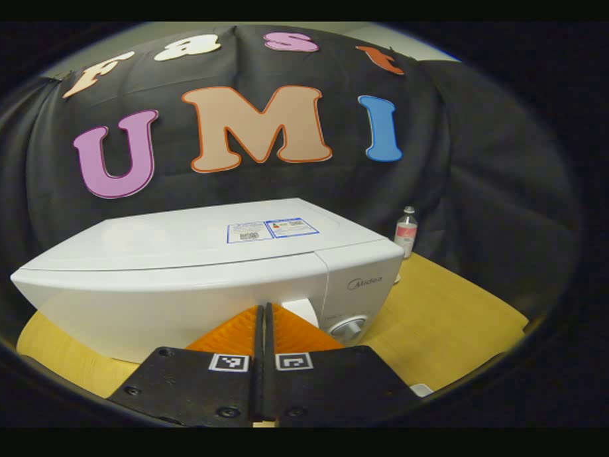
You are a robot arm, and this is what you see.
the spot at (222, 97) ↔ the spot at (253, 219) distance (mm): 410
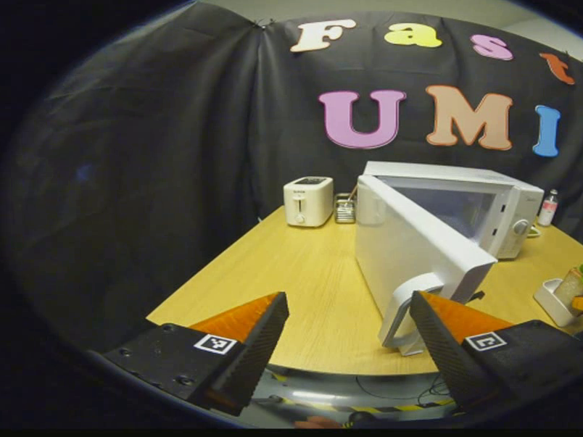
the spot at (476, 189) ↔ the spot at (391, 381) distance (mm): 423
